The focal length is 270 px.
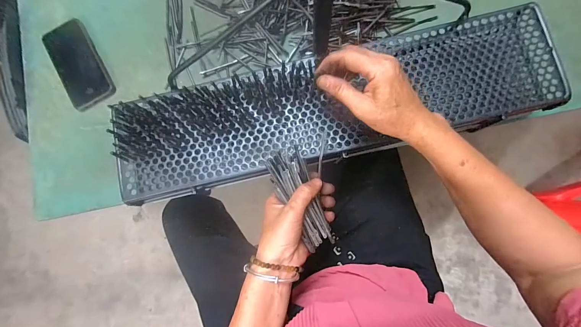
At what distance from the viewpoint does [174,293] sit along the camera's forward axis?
3.422 ft

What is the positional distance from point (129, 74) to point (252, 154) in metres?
0.302

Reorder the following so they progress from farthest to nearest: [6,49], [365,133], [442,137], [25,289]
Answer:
1. [25,289]
2. [6,49]
3. [365,133]
4. [442,137]

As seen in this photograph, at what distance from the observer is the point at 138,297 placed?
1.055 meters

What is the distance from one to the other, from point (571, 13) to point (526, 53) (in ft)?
0.778

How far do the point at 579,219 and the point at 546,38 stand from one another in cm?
73.8

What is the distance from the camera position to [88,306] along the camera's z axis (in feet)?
3.418

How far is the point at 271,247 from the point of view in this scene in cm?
30.3

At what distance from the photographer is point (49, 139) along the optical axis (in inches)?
18.77

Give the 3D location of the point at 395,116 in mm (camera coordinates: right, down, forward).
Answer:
(107, -48, 280)

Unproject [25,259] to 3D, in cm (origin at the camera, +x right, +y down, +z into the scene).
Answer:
(-100.8, 36.4, 104.2)

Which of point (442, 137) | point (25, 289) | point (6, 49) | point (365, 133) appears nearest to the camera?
point (442, 137)

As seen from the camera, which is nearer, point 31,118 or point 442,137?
point 442,137

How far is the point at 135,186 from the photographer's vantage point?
37.0 cm

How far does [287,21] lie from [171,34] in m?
0.209

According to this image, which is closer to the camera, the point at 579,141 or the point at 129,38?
the point at 129,38

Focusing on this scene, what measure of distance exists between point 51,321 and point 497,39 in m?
1.547

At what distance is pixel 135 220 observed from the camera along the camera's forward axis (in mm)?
1060

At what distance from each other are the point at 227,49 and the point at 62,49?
0.296 meters

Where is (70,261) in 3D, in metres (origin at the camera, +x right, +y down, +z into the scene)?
(-0.834, 0.372, 1.037)

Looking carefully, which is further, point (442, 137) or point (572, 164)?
point (572, 164)

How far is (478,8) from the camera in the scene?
45.7 centimetres

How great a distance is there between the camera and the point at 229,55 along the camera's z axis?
0.479 meters
